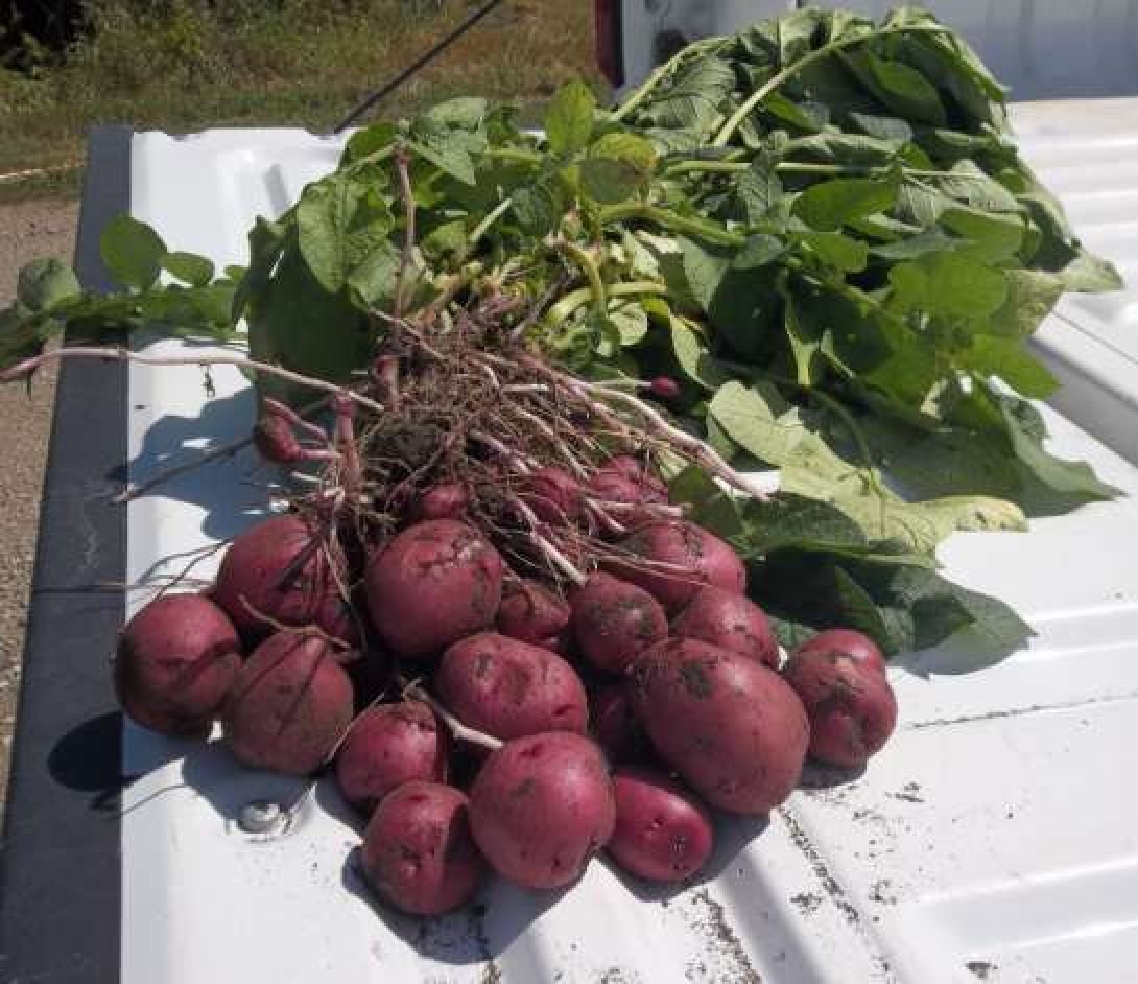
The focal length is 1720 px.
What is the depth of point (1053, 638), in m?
1.021
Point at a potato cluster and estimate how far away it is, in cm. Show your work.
Position in the image: (504, 692)
Opposite edges: (115, 661), (886, 730)
Size in pixels = √((886 - 115)² + (730 - 661)²) = 774 px
Actual size ≈ 39.8 cm
Distance from the camera = focal length × actual size / size in pixels = 1720 × 39.8 / 774 = 88.4 cm
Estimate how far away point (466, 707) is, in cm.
87.9
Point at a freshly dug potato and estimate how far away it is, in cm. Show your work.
Position in the image: (721, 723)
Opposite edges: (646, 652), (792, 788)
Size in pixels = √((792 - 646)² + (788 - 652)²) = 200 px
Actual size ≈ 10.0 cm
Distance from the camera = focal length × actual size / size in pixels = 1720 × 10.0 / 200 = 86.0 cm
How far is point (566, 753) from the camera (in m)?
0.842
